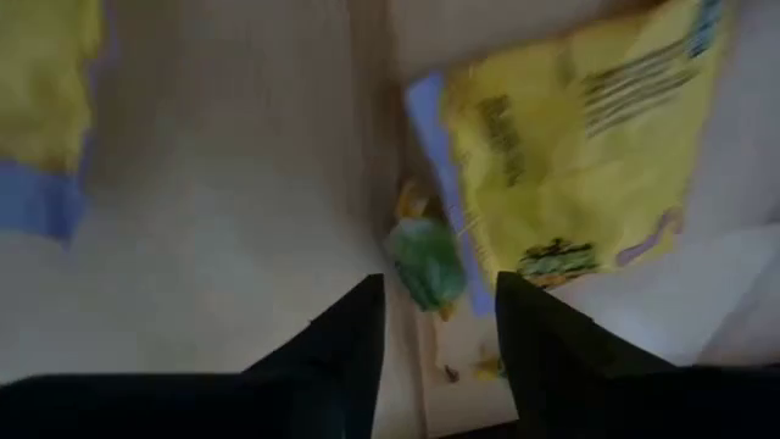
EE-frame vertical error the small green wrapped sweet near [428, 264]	up: 0.6 centimetres
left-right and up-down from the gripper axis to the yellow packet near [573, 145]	right: 3.2 centimetres; up: 4.0 centimetres
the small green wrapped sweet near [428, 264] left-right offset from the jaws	left: 0.1 centimetres
